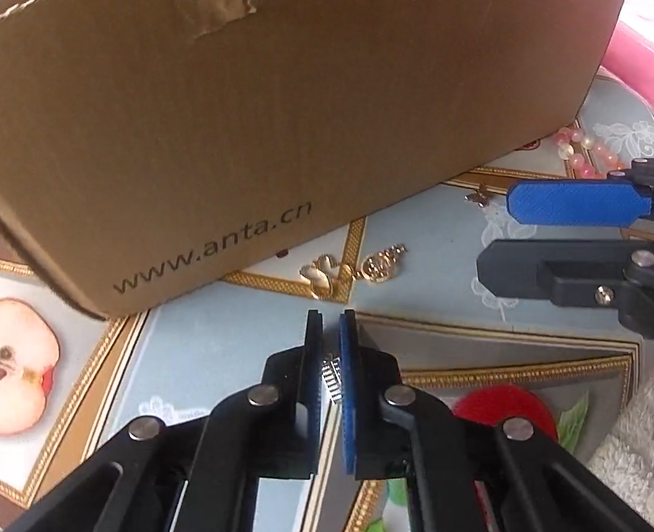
Depth reading at point (286, 259)? Answer: Around 148 millimeters
Tell me the distance from the camera to point (245, 407). Answer: Around 79 millimeters
How far back from the lens is point (568, 37)? Answer: Around 124 millimeters
What's the z-distance of point (530, 233) from the camera? Answer: Around 158 millimeters
From the camera, how far is point (111, 46)? Answer: Around 57 millimeters
I need the actual distance from point (626, 257) to point (245, 407), not the on-screen one. Answer: Around 98 millimeters
